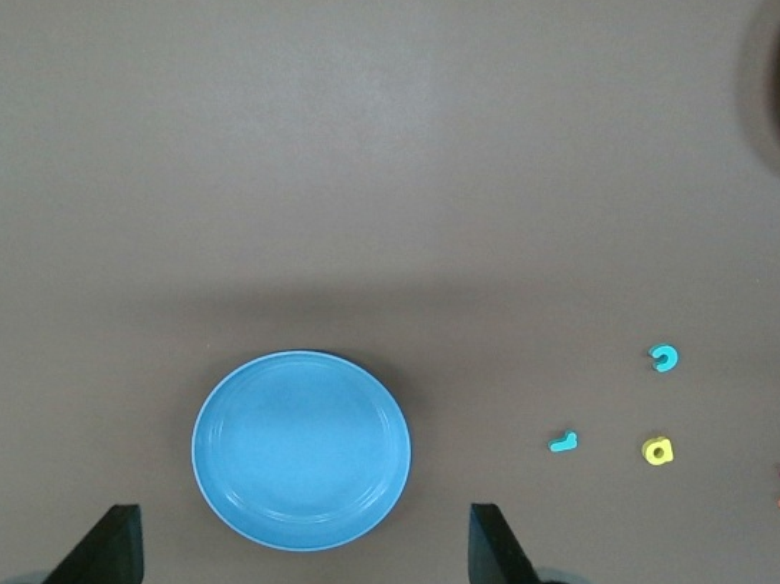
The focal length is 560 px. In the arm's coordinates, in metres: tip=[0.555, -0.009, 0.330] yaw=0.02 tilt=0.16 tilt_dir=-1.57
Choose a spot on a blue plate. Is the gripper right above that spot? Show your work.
Blue plate: pixel (301, 444)
Where the gripper would land: (331, 285)
Gap right in the picture ≈ -0.031 m
Gap up in the picture ≈ -0.149 m
Picture right, in the arm's axes = (cos(yaw), sin(yaw)) = (cos(0.02), sin(0.02)) = (1.000, 0.020)
Picture up, in the arm's axes = (-sin(yaw), cos(yaw)) = (-0.020, 1.000)
Move = gap right × picture right + gap up × picture up = -0.031 × (1.000, 0.020) + (-0.149) × (-0.020, 1.000) = (-0.028, -0.150) m
Goal = tip + move = (0.555, -0.009) + (-0.028, -0.150) = (0.527, -0.159) m
Length of the move = √((-0.028)² + (-0.150)²) = 0.153 m
Lined up (within 0.02 m)? 0.153 ≥ 0.02, so no
